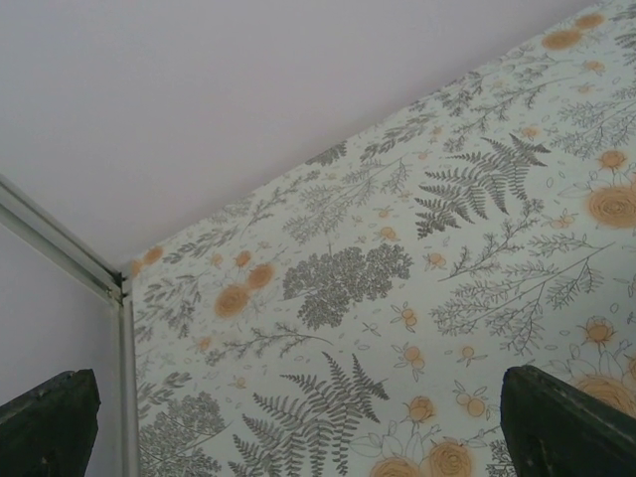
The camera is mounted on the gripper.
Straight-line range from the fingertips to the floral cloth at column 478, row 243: 33.8 centimeters.
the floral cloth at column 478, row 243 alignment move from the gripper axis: Right: 16.5 centimeters / down: 9.7 centimeters.
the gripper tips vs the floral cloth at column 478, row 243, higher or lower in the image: Lower.
